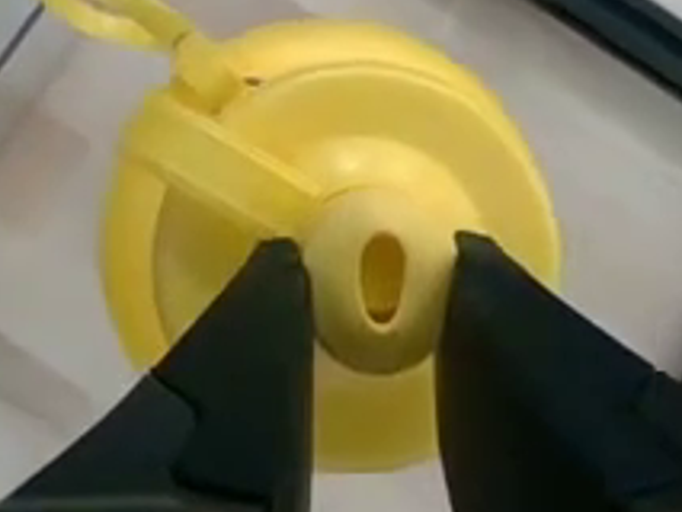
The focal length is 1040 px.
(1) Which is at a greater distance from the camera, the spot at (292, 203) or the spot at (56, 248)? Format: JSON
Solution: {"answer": "spot at (56, 248)"}
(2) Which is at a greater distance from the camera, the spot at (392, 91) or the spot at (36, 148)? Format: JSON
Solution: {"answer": "spot at (36, 148)"}
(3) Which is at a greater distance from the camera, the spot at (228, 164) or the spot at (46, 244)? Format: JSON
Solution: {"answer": "spot at (46, 244)"}
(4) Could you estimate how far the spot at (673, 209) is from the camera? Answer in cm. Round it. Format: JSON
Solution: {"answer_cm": 40}
